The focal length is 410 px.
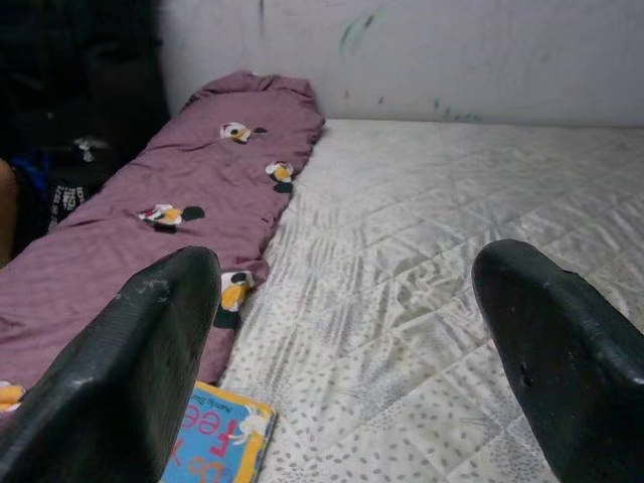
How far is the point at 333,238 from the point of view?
2.639 ft

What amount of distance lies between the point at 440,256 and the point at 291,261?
0.273m

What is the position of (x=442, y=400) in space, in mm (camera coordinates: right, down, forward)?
(146, 196, 505)

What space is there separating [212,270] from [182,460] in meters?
0.419

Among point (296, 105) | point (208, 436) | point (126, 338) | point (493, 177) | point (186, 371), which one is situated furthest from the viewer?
point (296, 105)

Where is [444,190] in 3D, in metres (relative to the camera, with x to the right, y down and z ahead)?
(0.280, -0.120, 0.950)

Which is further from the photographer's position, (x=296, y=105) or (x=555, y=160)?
(x=296, y=105)

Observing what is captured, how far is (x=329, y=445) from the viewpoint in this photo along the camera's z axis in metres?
0.466

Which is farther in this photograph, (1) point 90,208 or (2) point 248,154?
(2) point 248,154

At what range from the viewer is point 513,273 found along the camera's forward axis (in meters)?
0.083

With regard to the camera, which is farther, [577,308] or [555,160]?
[555,160]

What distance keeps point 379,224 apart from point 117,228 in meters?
0.531

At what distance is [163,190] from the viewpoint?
3.089ft

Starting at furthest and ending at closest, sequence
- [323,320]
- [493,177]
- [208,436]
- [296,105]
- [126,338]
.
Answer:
[296,105] > [493,177] > [323,320] > [208,436] > [126,338]

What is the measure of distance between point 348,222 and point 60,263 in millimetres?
546

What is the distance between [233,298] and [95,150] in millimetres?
871

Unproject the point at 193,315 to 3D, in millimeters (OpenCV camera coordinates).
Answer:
(-27, 15, 85)

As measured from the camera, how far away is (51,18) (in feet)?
3.247

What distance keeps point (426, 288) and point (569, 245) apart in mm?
312

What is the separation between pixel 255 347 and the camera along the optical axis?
0.590 metres

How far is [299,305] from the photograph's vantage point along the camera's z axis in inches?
25.85

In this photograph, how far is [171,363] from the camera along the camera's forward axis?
2.84 inches

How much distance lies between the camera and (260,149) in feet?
3.604
